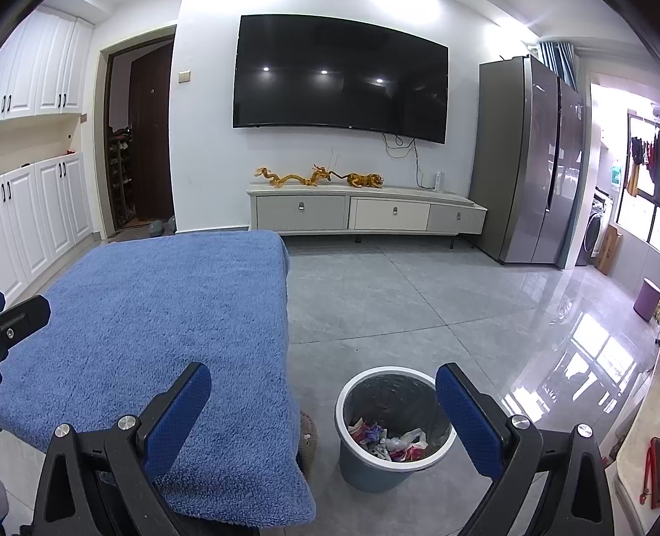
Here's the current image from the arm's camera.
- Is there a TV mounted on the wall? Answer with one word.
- Yes
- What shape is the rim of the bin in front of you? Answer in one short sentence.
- The rim of the bin is round.
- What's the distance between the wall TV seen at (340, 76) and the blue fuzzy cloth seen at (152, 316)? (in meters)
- 1.793 m
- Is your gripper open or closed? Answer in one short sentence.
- My gripper is open.
